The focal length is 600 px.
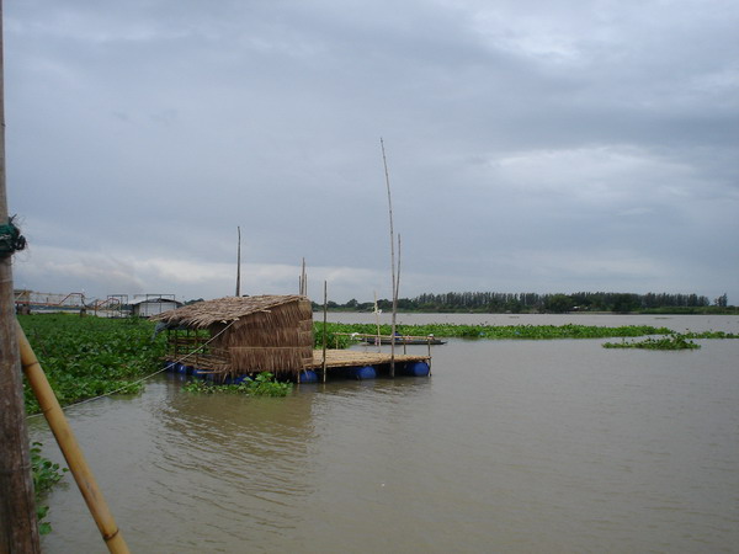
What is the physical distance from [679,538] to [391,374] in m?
13.1

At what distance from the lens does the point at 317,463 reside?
9414 mm

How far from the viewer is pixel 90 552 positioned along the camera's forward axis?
6102mm

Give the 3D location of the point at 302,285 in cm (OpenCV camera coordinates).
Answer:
(-220, 26, 1956)

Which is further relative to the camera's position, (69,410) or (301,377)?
(301,377)

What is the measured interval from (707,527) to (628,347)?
3008cm

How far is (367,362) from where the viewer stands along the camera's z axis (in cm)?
1898

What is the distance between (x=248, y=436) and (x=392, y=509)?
4.27 m

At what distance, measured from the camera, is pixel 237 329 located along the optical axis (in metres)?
15.7

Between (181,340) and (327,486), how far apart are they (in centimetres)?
1336

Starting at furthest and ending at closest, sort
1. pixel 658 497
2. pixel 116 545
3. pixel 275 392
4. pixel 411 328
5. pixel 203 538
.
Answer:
pixel 411 328 > pixel 275 392 > pixel 658 497 > pixel 203 538 > pixel 116 545

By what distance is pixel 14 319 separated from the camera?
11.4ft

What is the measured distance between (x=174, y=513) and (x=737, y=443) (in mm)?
10511

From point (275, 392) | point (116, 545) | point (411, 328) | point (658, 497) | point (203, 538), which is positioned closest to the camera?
point (116, 545)

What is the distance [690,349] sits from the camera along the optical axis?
3444 cm

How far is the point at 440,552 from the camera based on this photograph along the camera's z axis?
251 inches

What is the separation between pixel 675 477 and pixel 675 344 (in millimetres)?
28046

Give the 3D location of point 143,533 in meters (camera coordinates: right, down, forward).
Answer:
(-2.50, 2.84, 6.61)

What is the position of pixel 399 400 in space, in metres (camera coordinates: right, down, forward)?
(0.78, 3.22, 15.51)

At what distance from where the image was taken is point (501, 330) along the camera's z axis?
45875 millimetres

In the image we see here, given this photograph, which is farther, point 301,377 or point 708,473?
point 301,377

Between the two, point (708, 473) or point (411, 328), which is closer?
point (708, 473)

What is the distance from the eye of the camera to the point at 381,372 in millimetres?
20219
